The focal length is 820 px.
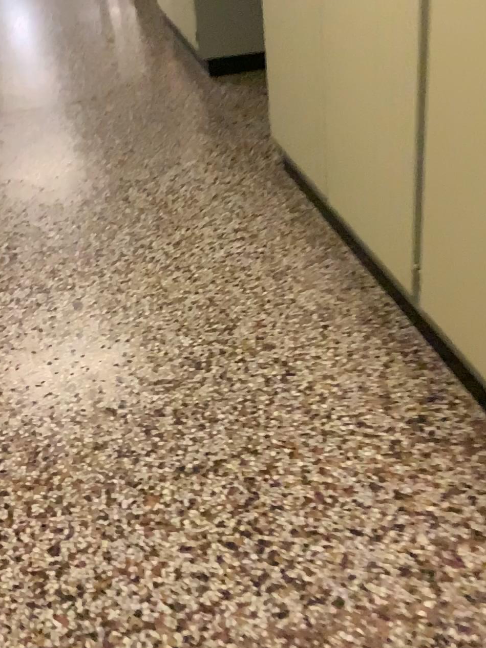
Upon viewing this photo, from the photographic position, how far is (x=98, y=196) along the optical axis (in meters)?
3.21

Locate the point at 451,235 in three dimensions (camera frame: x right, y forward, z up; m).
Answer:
(0.48, 1.87, 0.20)

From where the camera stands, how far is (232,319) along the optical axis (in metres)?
2.41

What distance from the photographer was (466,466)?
6.08 ft

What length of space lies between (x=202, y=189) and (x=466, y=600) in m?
2.00

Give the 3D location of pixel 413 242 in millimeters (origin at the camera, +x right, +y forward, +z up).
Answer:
(433, 2073, 206)

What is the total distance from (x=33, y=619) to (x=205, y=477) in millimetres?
476

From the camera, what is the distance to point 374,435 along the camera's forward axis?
6.42 ft

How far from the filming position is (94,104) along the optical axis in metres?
4.13

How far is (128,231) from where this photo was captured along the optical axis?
9.63ft

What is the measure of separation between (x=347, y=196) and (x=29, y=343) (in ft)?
3.45

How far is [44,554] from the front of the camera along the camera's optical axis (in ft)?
5.75

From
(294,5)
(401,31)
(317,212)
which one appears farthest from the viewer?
(317,212)

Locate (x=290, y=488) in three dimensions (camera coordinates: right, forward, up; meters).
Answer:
(0.10, 1.84, -0.36)

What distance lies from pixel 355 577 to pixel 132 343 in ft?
3.27

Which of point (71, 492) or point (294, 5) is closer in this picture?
point (71, 492)

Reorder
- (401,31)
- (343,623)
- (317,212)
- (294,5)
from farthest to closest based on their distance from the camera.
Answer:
1. (317,212)
2. (294,5)
3. (401,31)
4. (343,623)

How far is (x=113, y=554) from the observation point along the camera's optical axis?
5.70 feet

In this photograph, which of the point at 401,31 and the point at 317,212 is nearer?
the point at 401,31

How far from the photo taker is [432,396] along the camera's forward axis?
6.76ft

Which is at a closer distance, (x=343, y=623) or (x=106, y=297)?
(x=343, y=623)

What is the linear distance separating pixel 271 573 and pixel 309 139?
1.58 meters

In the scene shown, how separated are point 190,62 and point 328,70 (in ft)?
7.76
